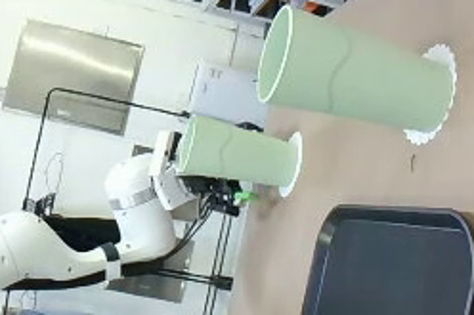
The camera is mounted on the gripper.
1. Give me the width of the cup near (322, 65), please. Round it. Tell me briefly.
That'd be about 7 cm.
